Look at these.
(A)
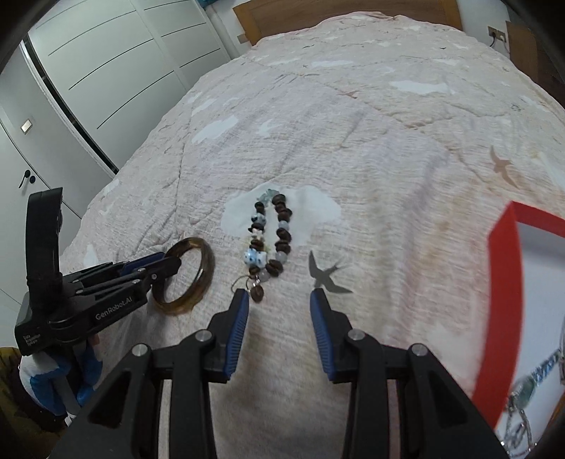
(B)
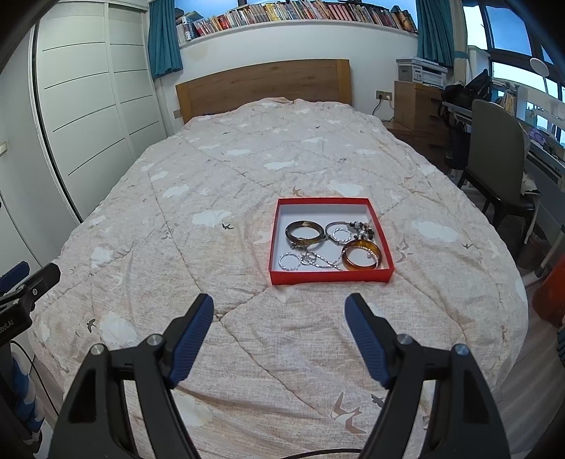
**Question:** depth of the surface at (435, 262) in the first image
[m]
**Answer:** 0.107m, roughly.

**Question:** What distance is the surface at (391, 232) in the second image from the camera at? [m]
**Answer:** Roughly 0.410m from the viewpoint.

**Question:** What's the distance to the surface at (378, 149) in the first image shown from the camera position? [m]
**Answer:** Close to 0.175m.

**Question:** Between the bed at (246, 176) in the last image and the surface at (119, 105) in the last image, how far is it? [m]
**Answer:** roughly 1.425m

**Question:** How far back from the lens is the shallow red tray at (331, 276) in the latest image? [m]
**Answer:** Maybe 0.325m.

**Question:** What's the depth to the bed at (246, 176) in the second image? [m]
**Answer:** Depth: 0.685m.

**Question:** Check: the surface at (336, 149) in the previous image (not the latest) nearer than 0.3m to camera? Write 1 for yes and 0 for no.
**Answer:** 1

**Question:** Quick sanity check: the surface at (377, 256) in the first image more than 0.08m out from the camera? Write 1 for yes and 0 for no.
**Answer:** 1

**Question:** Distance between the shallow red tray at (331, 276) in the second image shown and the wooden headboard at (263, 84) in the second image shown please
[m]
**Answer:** Best guess: 1.834m.

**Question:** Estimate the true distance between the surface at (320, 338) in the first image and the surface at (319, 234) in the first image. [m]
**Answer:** Roughly 0.078m in a straight line.

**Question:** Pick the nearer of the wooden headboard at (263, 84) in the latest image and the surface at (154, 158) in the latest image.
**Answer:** The surface at (154, 158) in the latest image, I think.

